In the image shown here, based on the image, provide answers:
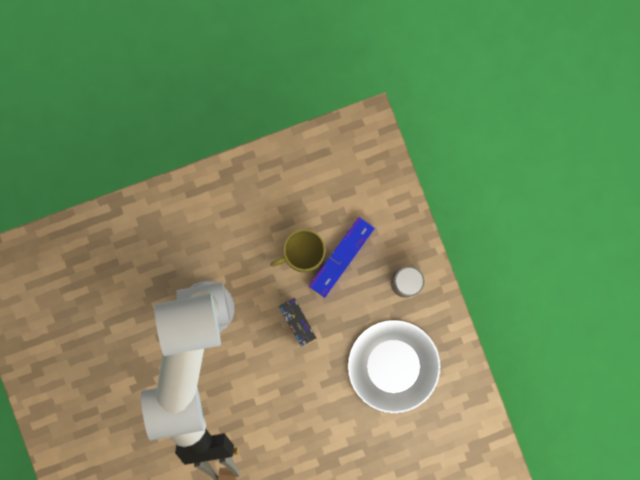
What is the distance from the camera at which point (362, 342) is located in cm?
311.5

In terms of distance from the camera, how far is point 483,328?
4.07m

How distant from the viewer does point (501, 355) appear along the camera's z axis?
4.07 m

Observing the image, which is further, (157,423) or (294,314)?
(294,314)

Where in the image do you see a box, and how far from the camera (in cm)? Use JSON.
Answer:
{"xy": [297, 322], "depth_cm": 296.3}

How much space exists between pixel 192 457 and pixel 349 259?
2.143 feet

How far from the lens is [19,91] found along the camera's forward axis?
409.1cm

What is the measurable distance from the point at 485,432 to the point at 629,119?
138.1 centimetres

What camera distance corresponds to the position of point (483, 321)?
13.362 ft

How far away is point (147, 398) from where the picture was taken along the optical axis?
2.54m

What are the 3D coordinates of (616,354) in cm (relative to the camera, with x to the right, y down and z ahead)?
(86.8, 33.5, 407.4)

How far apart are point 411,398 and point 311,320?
284mm

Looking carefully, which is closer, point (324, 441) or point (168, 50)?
point (324, 441)

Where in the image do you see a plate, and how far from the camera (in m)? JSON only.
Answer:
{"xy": [394, 366], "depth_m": 3.128}

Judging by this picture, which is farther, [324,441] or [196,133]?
[196,133]

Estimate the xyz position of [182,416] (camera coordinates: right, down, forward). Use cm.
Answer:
(-25.0, 32.1, 253.0)

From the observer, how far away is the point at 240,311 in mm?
3133

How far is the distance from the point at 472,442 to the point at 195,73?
1.53m

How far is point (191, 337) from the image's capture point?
2.40m
